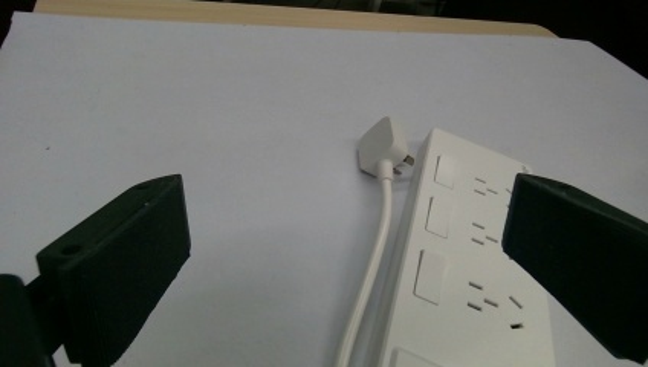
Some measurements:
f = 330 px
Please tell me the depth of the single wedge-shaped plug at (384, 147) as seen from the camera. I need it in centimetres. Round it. 24 cm.
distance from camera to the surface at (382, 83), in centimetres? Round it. 35 cm.
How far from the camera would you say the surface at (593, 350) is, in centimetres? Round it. 20 cm.
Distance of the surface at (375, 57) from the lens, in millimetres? 380 mm.
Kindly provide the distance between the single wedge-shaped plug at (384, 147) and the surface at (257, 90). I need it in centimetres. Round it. 13 cm.
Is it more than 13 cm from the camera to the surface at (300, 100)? Yes.
